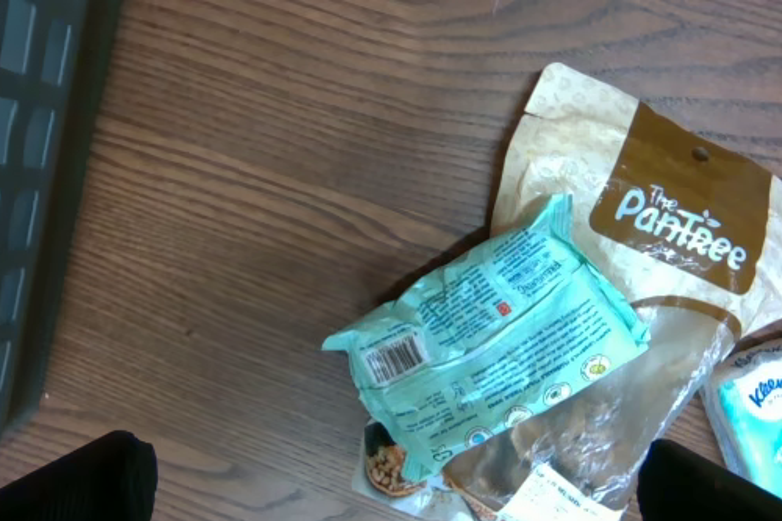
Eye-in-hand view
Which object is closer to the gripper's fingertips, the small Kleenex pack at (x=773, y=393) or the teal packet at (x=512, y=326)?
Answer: teal packet
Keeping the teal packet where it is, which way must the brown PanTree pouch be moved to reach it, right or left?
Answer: left
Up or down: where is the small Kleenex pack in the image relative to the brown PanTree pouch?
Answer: down
